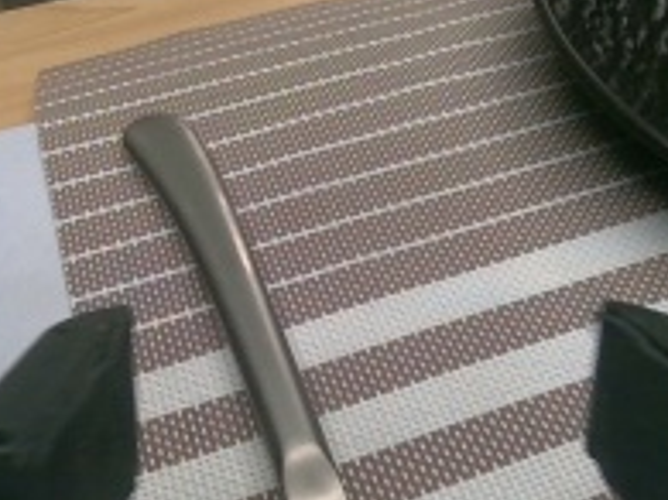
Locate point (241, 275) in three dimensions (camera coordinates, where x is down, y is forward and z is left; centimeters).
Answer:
(0.6, 16.5, 2.1)

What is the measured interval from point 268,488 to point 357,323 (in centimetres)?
4.2

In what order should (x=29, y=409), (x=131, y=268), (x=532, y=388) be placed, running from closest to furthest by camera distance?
(x=29, y=409) < (x=532, y=388) < (x=131, y=268)

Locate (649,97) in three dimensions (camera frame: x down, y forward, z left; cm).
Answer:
(-3.5, 17.9, -7.2)

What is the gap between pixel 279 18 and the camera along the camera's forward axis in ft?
0.857

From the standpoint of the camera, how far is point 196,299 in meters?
0.166

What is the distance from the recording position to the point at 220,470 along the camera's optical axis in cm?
13.9

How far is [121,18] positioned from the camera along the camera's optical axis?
27.5 cm

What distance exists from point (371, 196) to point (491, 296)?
0.132 ft

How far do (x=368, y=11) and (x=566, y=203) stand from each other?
10.6cm

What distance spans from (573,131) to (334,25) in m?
0.086

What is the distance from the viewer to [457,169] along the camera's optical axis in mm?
194

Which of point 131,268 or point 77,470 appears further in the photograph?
point 131,268

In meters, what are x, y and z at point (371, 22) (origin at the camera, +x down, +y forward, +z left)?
(-0.072, 0.244, -0.011)

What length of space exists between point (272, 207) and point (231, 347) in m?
0.043

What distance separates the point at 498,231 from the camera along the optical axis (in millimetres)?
180

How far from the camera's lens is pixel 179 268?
0.172 m

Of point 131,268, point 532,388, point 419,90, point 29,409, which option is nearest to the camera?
point 29,409

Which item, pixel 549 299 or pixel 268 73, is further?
pixel 268 73

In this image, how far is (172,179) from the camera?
0.185 meters

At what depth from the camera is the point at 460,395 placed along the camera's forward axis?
0.493 feet

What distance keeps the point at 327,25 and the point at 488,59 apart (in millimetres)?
54

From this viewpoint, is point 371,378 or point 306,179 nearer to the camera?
point 371,378
